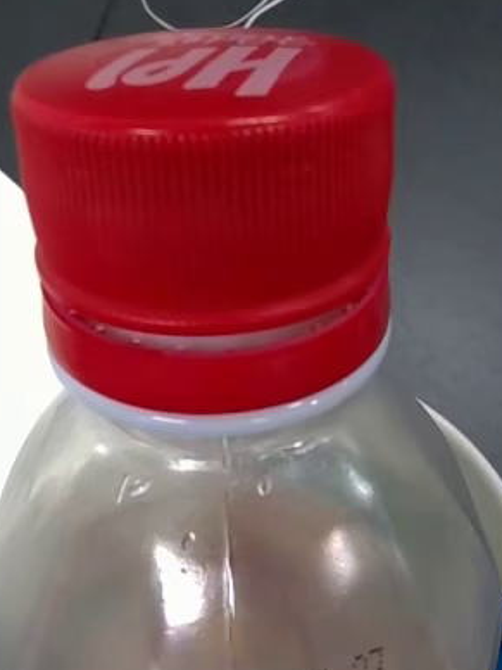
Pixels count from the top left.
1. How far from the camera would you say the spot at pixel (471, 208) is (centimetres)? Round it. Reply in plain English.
The camera depth at the spot at pixel (471, 208) is 134 centimetres.
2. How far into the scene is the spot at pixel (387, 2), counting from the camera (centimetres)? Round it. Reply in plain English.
The depth of the spot at pixel (387, 2) is 149 centimetres.
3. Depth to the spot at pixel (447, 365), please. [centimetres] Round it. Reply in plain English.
The photo places the spot at pixel (447, 365) at a depth of 125 centimetres.
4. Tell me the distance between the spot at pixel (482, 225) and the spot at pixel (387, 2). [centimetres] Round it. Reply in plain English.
From the spot at pixel (482, 225) to the spot at pixel (387, 2) it is 57 centimetres.
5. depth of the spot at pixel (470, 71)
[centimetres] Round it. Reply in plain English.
In camera coordinates, the spot at pixel (470, 71) has a depth of 143 centimetres.
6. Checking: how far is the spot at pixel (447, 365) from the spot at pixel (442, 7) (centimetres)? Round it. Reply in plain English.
The spot at pixel (442, 7) lies at a distance from the spot at pixel (447, 365) of about 80 centimetres.
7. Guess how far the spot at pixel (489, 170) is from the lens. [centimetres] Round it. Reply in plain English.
From where the picture was taken, the spot at pixel (489, 170) is about 136 centimetres away.
